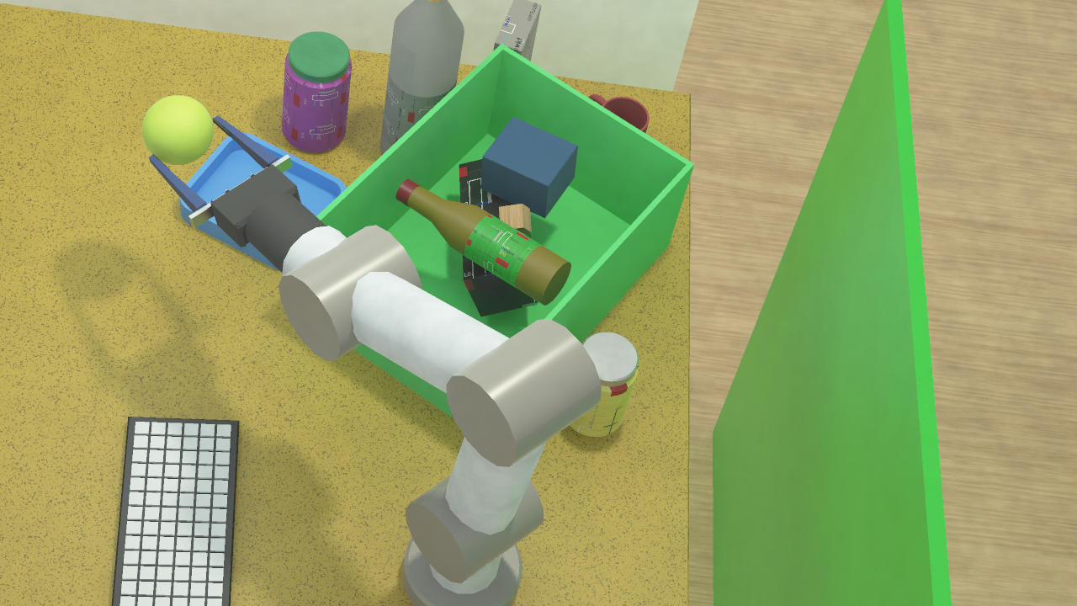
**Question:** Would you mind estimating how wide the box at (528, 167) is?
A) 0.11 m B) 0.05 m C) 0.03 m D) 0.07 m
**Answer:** A

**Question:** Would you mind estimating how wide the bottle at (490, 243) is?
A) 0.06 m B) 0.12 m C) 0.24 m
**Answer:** A

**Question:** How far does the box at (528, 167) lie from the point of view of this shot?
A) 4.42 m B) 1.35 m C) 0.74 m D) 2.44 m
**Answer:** D

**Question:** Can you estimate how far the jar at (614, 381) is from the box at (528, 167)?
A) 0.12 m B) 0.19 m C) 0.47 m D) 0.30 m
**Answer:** D

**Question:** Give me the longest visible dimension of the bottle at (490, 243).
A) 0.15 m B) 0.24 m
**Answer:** B

